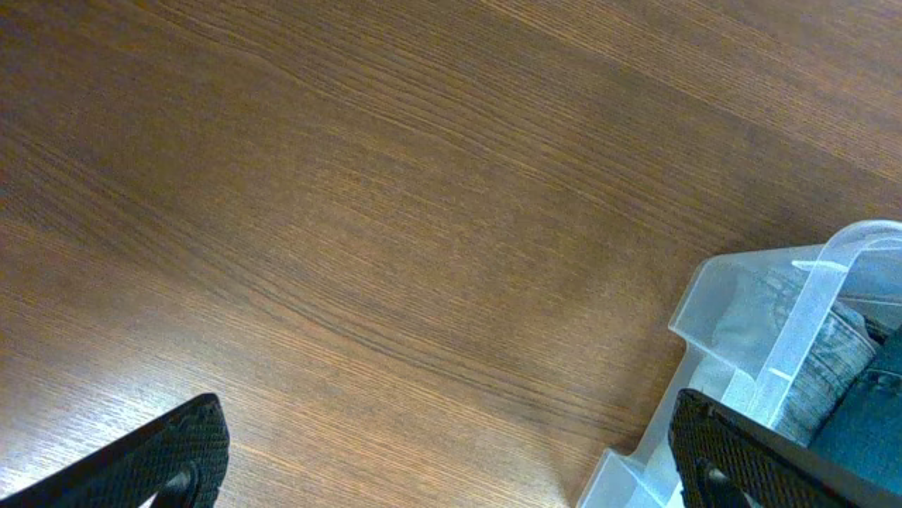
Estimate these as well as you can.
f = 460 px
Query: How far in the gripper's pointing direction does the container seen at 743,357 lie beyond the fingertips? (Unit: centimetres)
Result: Roughly 13.5 centimetres.
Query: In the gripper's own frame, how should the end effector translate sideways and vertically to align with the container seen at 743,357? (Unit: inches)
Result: 6.5 inches right; 3.6 inches down.
